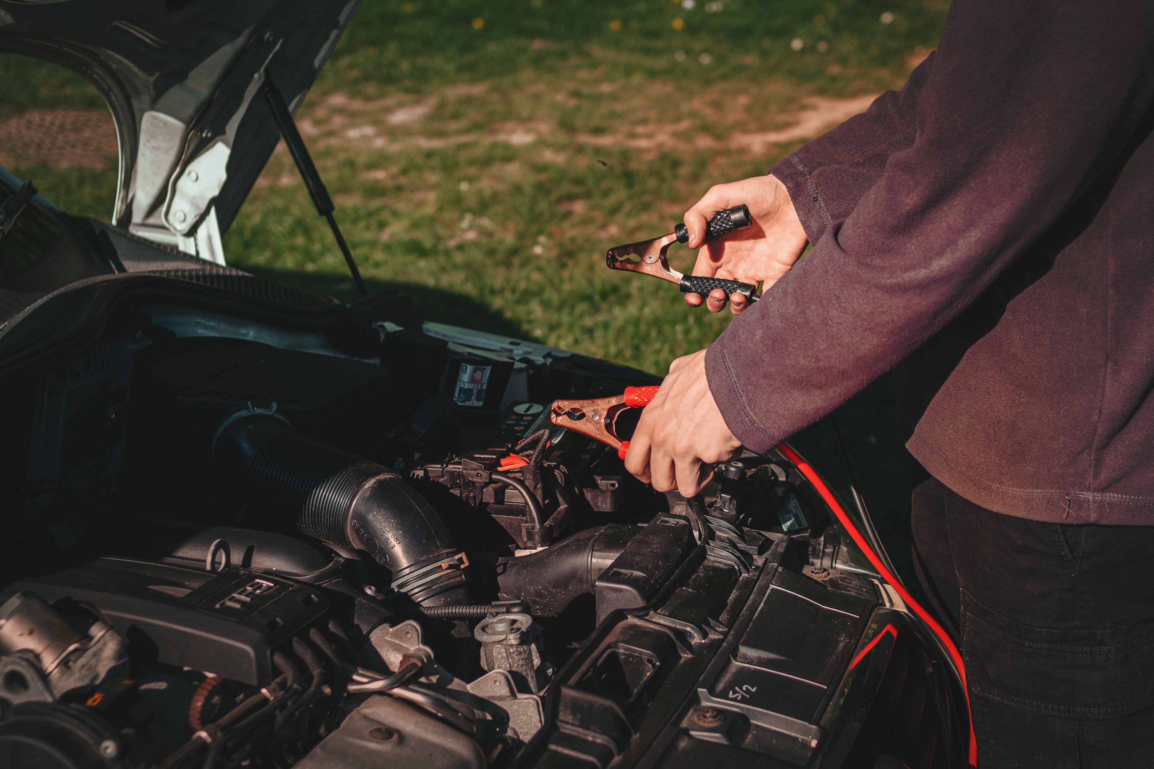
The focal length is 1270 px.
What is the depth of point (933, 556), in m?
1.44
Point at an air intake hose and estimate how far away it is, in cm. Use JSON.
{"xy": [346, 502], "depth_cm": 136.0}
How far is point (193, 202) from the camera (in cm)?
191.8
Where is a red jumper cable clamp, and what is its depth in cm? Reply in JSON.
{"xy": [600, 415], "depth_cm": 144.6}
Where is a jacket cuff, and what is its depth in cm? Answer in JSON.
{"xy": [733, 399], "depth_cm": 112.5}
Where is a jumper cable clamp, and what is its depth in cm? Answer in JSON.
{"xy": [680, 234], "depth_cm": 143.2}
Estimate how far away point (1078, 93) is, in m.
0.99
